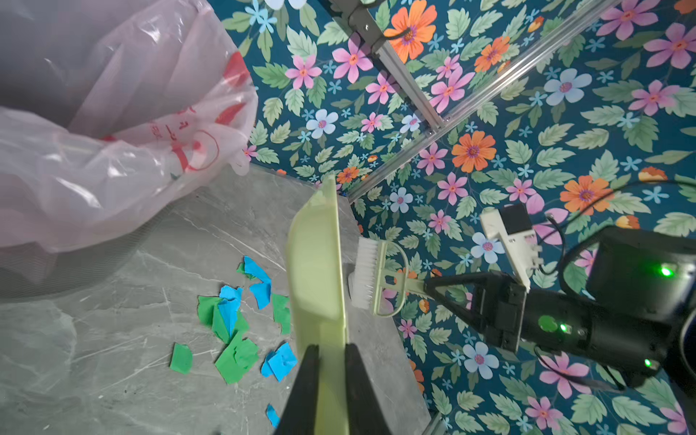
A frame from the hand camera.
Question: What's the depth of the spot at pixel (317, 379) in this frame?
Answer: 7.5 cm

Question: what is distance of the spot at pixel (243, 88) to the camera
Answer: 25.0 cm

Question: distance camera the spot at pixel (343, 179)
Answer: 89.4 cm

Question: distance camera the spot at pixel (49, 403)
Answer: 24.4 cm

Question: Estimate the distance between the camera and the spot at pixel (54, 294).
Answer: 28.0 cm

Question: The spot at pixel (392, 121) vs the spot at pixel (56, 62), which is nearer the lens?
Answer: the spot at pixel (56, 62)

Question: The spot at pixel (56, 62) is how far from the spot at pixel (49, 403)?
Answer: 33.2 cm

